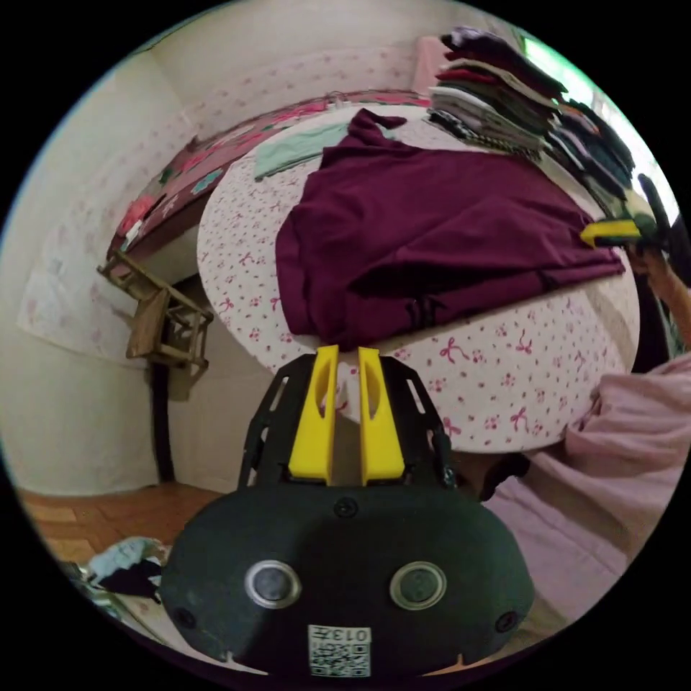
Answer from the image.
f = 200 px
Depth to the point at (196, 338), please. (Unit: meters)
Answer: 1.039m
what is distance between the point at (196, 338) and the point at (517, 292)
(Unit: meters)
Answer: 1.419m
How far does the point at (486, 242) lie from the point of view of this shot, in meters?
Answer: 0.190m
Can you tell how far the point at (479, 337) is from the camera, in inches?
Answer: 7.4in
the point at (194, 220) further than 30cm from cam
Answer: yes
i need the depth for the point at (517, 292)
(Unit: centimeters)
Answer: 17.8cm
